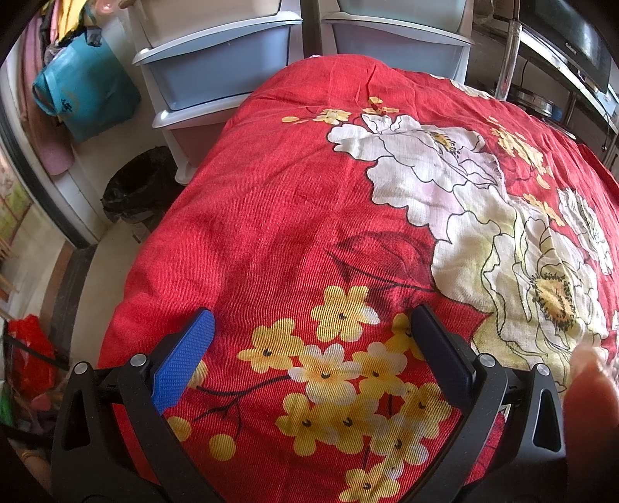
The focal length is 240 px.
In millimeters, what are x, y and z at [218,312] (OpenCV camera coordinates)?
(-37, 26, 89)

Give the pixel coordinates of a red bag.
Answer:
(32, 371)

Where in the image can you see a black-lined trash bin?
(135, 190)

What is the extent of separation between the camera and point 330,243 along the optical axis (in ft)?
0.315

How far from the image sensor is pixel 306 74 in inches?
8.05

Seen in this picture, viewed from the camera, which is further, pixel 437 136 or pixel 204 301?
pixel 437 136

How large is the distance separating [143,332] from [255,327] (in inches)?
1.95

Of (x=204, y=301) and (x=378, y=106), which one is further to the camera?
(x=378, y=106)

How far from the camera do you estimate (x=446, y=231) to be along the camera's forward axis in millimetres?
98

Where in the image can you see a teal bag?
[85,89]

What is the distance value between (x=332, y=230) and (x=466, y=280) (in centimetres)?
6.4

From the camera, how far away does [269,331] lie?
0.084 meters

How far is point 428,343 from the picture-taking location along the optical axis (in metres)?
0.074

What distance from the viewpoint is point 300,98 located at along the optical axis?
0.181 metres

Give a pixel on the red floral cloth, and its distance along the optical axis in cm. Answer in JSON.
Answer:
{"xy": [293, 201], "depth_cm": 10.5}

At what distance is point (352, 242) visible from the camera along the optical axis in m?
0.096

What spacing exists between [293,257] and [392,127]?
0.129 meters

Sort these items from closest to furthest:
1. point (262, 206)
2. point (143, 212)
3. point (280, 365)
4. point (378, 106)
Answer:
point (280, 365) → point (262, 206) → point (378, 106) → point (143, 212)

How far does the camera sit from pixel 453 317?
0.082 m

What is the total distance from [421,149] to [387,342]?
10.9 centimetres

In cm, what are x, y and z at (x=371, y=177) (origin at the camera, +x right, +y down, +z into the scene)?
(3.1, -3.5, 11.1)
